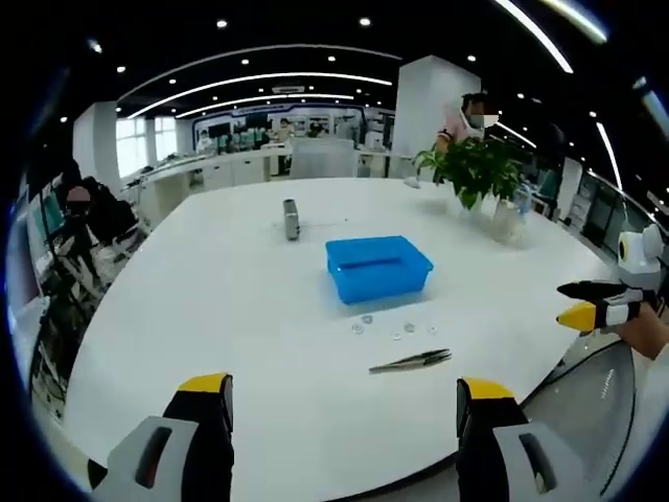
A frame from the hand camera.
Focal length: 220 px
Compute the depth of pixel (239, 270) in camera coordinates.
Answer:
41 cm.
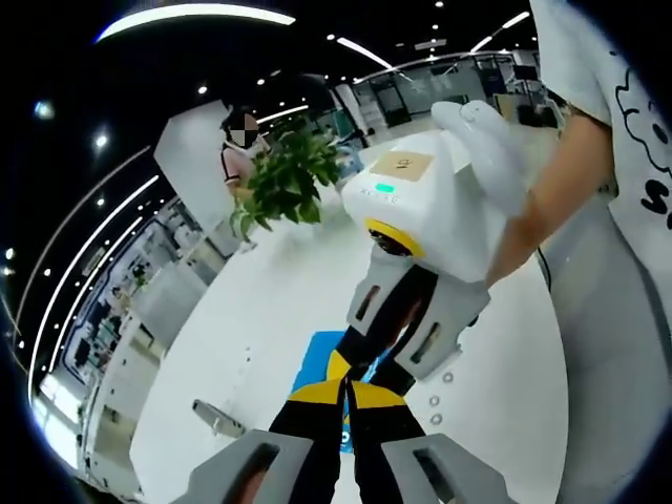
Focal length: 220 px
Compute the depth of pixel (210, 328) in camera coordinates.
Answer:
64 cm.
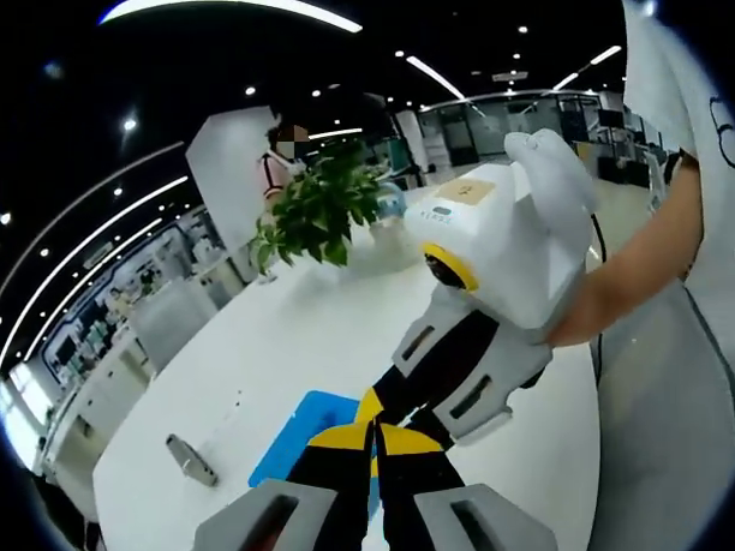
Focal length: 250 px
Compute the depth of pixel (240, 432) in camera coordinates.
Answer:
35 cm.
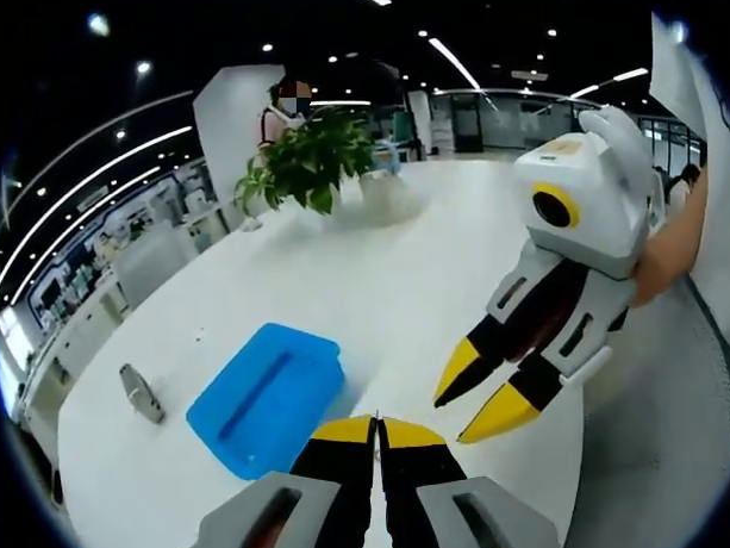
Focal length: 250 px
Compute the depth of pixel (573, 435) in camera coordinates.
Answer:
14 cm.
